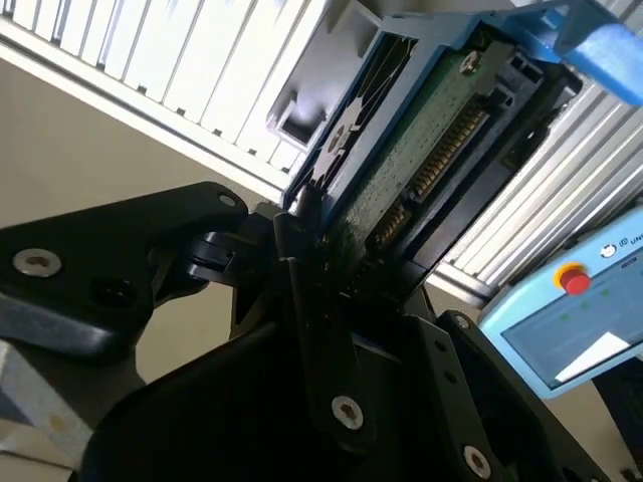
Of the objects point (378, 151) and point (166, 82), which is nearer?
point (378, 151)

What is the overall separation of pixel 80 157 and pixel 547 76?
1.455 m

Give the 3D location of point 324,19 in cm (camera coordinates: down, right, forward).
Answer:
(-19.6, 0.4, 35.4)

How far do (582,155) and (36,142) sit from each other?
4.747 feet

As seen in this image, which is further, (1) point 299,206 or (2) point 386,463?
(1) point 299,206

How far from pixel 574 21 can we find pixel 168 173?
1.347 m

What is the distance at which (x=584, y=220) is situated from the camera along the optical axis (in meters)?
0.464

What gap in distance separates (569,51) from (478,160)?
2.8 centimetres

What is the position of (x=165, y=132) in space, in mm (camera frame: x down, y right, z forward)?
(-111, -160, 410)

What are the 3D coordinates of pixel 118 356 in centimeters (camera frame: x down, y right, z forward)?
(2.0, -3.4, 6.6)

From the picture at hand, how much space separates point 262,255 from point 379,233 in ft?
0.110

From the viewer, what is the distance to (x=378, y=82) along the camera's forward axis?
15.3 cm

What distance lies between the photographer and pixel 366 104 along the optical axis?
0.153 metres

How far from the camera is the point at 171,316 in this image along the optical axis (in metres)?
1.470

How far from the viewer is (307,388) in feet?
0.221

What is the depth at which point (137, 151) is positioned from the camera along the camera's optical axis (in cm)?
125.7

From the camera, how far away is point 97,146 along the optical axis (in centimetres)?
124.8

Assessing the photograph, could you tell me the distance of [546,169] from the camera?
1.413 ft

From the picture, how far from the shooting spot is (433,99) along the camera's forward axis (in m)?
0.106

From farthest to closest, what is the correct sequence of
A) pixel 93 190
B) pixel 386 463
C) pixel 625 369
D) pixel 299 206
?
pixel 93 190, pixel 625 369, pixel 299 206, pixel 386 463

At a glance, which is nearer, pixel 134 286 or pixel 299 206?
pixel 134 286

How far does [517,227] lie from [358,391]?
46.0 cm

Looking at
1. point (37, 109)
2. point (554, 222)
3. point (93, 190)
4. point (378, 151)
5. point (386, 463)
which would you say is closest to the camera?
point (386, 463)
